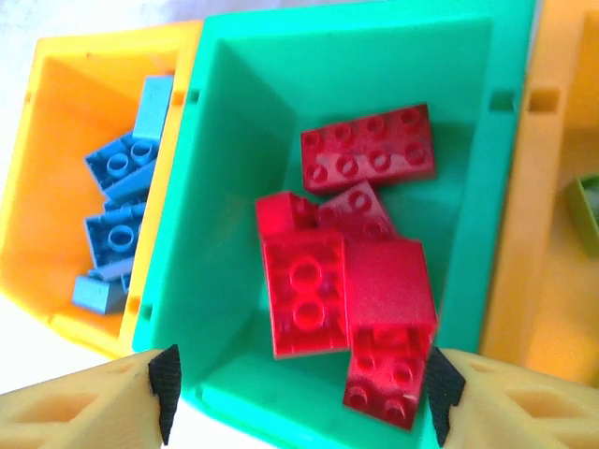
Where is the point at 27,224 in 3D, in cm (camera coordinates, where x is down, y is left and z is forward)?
(-0.3, 15.6, 20.8)

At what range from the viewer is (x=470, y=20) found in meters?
0.108

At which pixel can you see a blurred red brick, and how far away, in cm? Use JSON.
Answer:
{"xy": [386, 374], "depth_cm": 15.9}

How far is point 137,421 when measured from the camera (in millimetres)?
73

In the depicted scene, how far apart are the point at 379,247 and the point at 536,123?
0.242 feet

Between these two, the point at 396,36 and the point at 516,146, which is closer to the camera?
the point at 516,146

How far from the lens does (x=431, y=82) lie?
5.71 inches

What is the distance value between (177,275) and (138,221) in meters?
0.080

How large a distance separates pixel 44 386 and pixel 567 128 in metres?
0.200

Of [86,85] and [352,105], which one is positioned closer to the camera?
[352,105]

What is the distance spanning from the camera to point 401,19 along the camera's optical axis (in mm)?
117

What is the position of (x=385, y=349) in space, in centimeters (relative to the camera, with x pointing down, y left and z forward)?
(5.1, -3.6, 15.5)

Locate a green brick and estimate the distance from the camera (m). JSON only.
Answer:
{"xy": [585, 210], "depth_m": 0.142}

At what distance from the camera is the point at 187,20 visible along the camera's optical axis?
0.877ft

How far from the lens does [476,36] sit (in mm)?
113

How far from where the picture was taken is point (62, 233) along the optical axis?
0.225 meters

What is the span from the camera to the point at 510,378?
0.237 ft

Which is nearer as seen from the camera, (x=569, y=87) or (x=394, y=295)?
(x=569, y=87)

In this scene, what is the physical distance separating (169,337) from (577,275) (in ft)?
0.561
